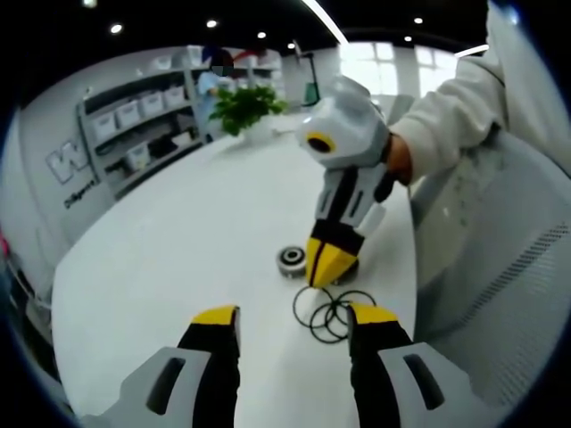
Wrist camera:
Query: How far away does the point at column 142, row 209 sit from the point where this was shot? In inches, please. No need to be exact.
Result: It's 20 in away.
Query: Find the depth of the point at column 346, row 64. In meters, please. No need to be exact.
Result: 3.27 m.
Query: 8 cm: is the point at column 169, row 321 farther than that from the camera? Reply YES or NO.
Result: YES
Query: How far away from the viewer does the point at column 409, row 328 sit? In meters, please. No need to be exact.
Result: I'd say 0.14 m.
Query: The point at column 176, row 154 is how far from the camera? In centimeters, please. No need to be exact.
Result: Roughly 217 cm from the viewpoint.
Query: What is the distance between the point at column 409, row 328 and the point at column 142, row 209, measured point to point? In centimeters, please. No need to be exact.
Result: It's about 74 cm.
